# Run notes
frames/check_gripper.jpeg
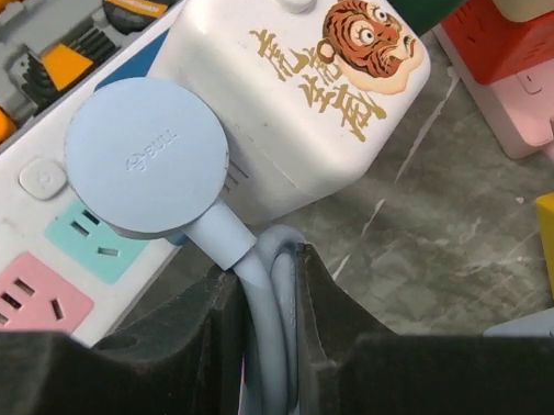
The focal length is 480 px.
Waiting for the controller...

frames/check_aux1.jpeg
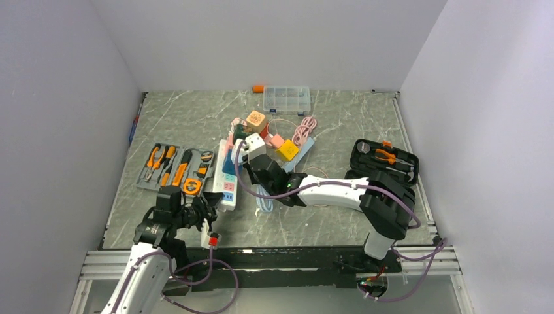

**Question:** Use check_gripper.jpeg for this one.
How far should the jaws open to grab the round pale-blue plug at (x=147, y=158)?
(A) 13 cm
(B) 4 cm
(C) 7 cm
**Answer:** (B)

